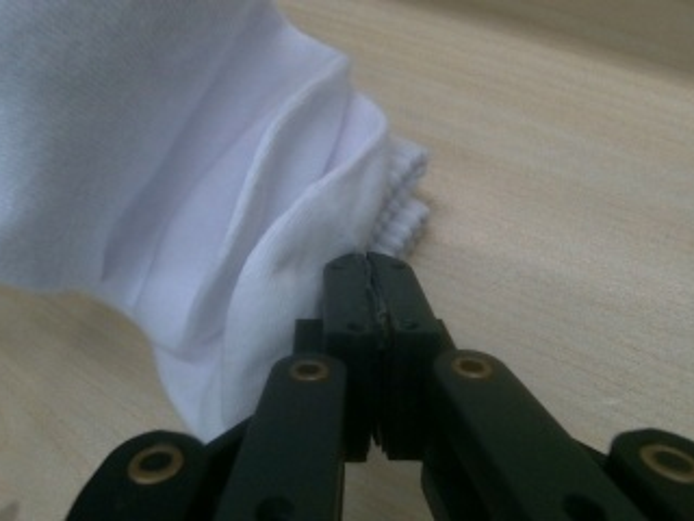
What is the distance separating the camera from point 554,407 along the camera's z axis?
0.373ft

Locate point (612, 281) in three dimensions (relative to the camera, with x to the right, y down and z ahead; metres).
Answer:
(0.064, 0.005, 0.116)

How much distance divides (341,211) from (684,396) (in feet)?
0.291

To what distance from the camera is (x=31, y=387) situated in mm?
137

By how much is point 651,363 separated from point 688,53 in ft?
0.257

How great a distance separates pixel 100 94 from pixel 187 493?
0.182 ft

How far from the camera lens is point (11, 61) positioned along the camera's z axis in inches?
2.35

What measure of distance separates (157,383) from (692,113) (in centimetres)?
15.6

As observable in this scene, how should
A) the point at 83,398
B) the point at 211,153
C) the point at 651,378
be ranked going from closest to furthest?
the point at 211,153, the point at 651,378, the point at 83,398

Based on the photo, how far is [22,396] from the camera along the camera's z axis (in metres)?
0.137

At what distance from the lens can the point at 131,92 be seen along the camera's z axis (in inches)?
2.63

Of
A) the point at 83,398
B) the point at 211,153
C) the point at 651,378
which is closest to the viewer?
the point at 211,153

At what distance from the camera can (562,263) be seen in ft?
0.391

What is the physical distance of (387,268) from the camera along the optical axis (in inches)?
3.54

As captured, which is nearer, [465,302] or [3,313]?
[465,302]

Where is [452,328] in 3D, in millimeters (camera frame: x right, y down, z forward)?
(26, 17, 121)

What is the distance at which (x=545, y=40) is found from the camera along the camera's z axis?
130 mm

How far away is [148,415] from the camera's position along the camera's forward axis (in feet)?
0.425

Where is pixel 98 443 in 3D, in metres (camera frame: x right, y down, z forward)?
(-0.071, 0.053, 0.130)

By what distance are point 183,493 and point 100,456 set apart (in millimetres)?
100

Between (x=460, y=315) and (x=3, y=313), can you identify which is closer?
(x=460, y=315)

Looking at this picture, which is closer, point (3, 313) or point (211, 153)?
point (211, 153)

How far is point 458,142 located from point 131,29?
8.9 cm
